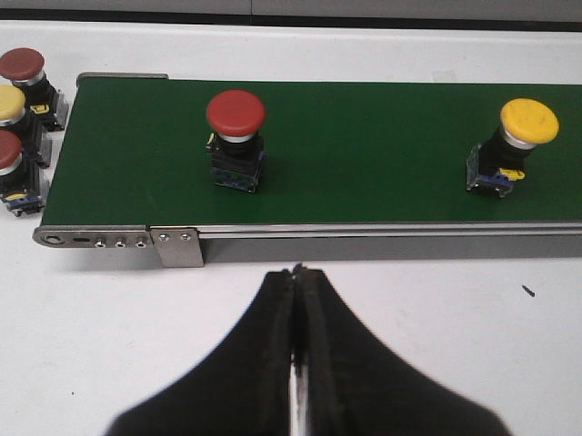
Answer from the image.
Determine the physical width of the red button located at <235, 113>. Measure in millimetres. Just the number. 38
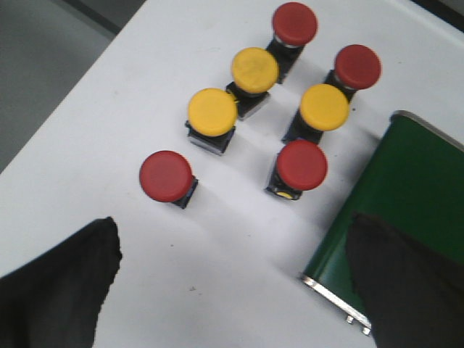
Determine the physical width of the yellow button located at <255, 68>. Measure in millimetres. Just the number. 36
